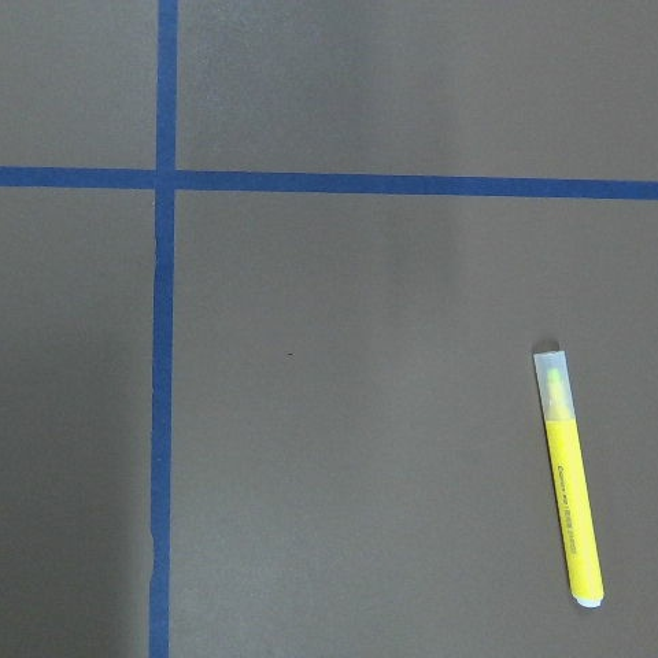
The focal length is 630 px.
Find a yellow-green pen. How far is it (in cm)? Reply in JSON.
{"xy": [570, 473], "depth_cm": 33.6}
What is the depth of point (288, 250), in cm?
33.2
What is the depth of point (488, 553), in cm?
33.7
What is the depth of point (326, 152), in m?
0.33
